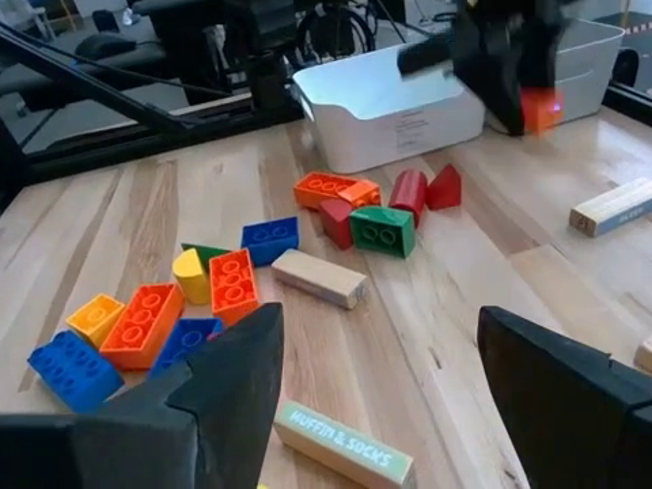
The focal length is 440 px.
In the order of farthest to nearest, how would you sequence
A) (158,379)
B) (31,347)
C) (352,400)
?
1. (31,347)
2. (352,400)
3. (158,379)

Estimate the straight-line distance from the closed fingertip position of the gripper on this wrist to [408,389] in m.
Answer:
0.162

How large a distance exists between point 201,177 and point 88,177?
18.3cm

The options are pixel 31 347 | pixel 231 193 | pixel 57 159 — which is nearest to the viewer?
pixel 31 347

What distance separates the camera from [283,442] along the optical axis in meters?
0.242

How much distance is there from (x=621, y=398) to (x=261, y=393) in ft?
0.213

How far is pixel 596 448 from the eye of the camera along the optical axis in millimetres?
66

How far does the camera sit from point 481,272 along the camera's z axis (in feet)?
1.041

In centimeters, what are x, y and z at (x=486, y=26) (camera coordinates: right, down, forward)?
(11.3, -15.2, 30.3)

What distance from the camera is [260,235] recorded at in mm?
371

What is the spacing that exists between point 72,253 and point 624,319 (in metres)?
0.475

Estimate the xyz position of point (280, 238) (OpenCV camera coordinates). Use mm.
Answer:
(-37, -5, 365)

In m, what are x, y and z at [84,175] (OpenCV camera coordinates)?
(-0.326, -0.093, 0.608)

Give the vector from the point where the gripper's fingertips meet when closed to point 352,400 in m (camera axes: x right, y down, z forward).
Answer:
(0.001, 0.071, 0.147)

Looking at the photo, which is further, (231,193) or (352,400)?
(231,193)

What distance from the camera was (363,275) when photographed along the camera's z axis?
317 mm

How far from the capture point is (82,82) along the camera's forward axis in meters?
0.550

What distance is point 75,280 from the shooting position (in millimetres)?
409

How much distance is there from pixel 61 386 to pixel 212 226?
0.200m

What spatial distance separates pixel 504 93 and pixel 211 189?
0.321 metres

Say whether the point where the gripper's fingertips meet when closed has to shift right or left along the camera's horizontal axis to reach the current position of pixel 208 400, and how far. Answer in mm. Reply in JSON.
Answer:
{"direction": "left", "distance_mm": 32}

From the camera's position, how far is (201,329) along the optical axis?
0.964 feet

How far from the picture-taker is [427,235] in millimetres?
363

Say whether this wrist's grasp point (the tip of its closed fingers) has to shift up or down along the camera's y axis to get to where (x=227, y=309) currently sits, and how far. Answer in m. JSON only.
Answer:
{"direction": "down", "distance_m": 0.025}

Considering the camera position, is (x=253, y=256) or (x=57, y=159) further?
(x=57, y=159)

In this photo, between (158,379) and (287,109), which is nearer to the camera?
(158,379)

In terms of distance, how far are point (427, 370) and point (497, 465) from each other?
0.213 feet
